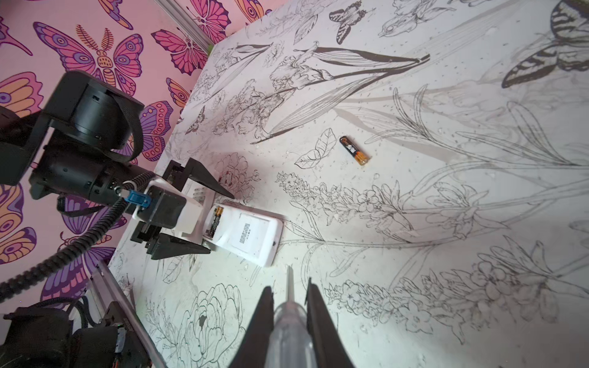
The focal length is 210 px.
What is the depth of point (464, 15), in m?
0.227
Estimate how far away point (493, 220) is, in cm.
15.4
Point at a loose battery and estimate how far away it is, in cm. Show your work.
Location: (354, 150)
Endpoints: (340, 137), (366, 163)
Span in pixels = sqrt((366 - 340)^2 + (163 - 137)^2) = 37 px
Actual span ≈ 4.4 cm
Distance from the camera = focal length * actual span / span in pixels = 210 * 4.4 / 37 = 25.0 cm
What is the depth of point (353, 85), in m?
0.283
